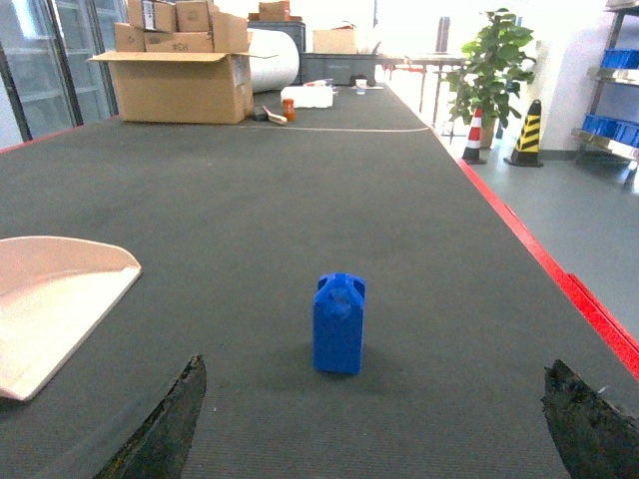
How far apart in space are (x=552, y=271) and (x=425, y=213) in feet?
0.84

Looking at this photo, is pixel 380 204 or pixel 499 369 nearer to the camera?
pixel 499 369

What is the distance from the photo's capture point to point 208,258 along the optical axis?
57.4 cm

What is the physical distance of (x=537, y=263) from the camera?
22.96 inches

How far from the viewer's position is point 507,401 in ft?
1.15

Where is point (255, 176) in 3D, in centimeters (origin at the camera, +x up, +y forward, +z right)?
(16.8, 92.2, -17.0)

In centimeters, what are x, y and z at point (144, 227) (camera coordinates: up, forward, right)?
(3.6, 67.4, -31.4)

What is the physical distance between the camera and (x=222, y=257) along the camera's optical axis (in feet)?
1.90

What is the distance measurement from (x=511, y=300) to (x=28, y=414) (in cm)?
51.7

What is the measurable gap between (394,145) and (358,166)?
0.827 feet

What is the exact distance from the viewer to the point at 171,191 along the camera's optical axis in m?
0.83

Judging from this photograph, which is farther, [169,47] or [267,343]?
[169,47]

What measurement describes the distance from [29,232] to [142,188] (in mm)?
240

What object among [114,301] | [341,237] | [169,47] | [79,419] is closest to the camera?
[79,419]

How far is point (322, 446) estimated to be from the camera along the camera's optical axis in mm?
310

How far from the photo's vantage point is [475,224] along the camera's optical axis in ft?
2.33

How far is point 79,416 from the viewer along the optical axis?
0.33 metres

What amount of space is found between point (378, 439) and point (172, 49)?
1.47 m

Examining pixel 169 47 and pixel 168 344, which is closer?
pixel 168 344

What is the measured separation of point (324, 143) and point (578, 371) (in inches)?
38.14

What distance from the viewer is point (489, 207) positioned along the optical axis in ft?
2.58

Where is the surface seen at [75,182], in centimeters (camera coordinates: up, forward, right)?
(14.6, 87.0, -56.0)

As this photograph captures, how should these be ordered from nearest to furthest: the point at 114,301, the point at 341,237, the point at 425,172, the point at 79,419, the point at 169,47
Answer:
1. the point at 79,419
2. the point at 114,301
3. the point at 341,237
4. the point at 425,172
5. the point at 169,47
